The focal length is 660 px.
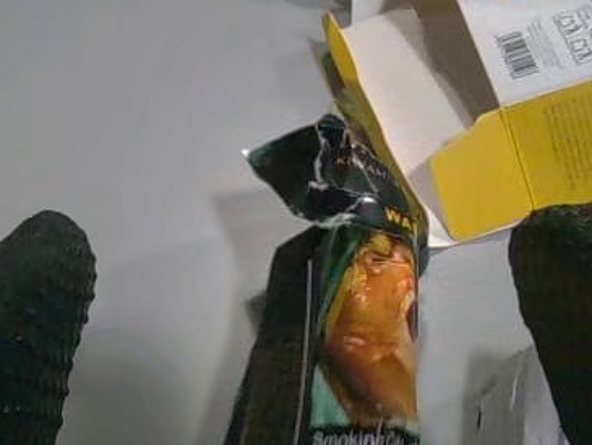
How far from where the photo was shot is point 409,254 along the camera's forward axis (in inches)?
5.21

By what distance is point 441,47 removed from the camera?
8.34 inches

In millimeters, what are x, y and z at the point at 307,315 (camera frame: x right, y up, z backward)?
(2, -18, -126)

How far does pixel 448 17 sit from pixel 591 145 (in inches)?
2.59

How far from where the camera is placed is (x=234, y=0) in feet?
0.88

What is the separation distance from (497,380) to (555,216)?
70 millimetres

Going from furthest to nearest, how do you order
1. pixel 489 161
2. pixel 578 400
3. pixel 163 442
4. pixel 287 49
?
pixel 287 49 → pixel 489 161 → pixel 163 442 → pixel 578 400

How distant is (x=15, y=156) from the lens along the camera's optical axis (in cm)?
20.9

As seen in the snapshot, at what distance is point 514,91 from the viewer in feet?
0.58

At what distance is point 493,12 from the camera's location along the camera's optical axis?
7.55 inches

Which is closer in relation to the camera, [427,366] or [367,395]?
[367,395]

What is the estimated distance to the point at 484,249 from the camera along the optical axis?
7.16 inches

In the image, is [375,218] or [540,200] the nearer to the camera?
[375,218]

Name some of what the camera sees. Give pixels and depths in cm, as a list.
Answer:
- wrapper (352, 371): 11.7 cm

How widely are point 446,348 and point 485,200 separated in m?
0.04

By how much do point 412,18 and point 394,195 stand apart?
111 millimetres

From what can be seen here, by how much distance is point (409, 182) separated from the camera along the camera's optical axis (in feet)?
0.59

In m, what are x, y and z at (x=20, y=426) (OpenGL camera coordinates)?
(-0.030, -0.022, -0.071)
